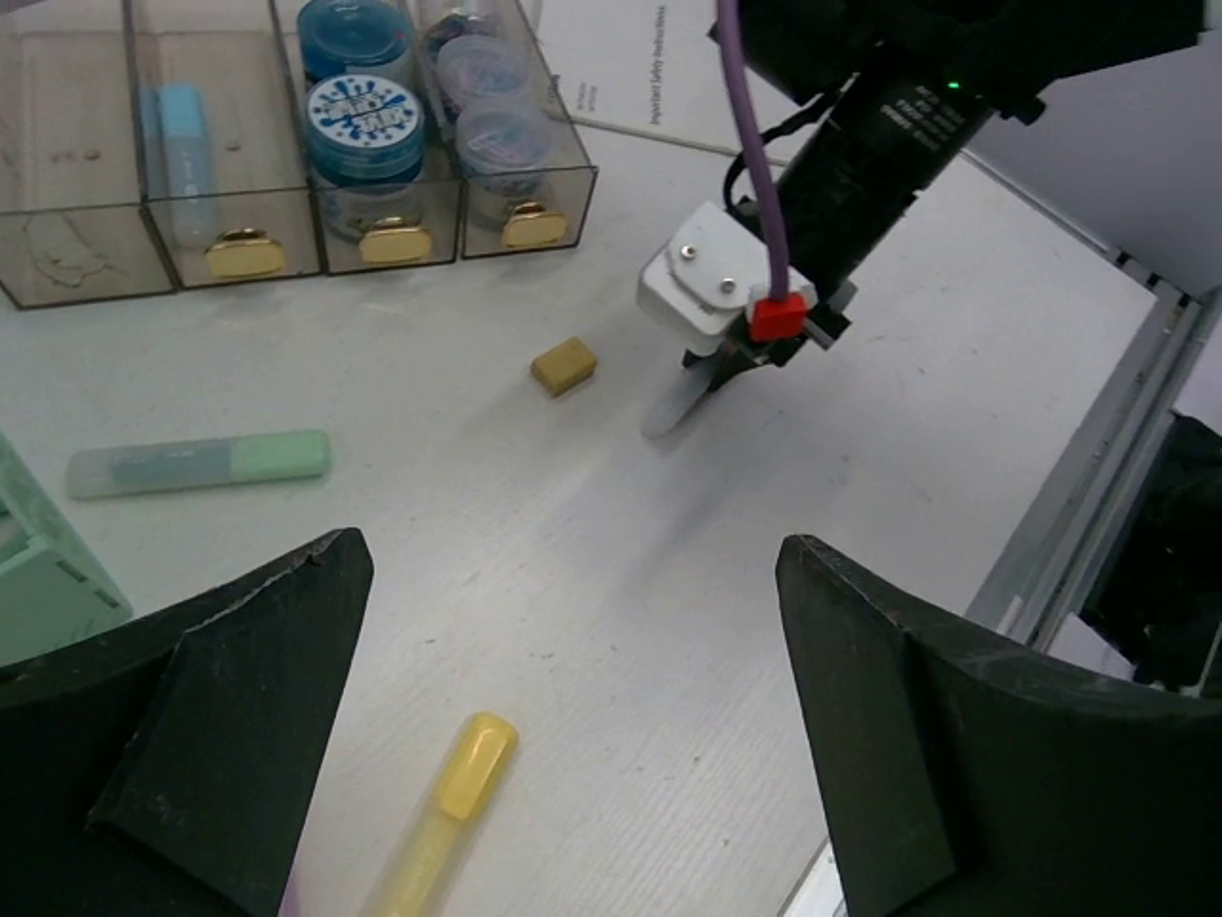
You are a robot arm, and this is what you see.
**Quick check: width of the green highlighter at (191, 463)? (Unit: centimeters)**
Close to 2.3 cm.

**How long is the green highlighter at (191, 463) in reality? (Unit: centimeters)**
12.4 cm.

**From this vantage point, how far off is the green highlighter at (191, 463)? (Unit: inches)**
About 14.2 in from the camera.

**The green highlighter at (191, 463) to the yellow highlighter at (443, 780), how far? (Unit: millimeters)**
~193 mm

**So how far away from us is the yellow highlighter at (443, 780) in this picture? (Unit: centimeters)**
Close to 32.2 cm.

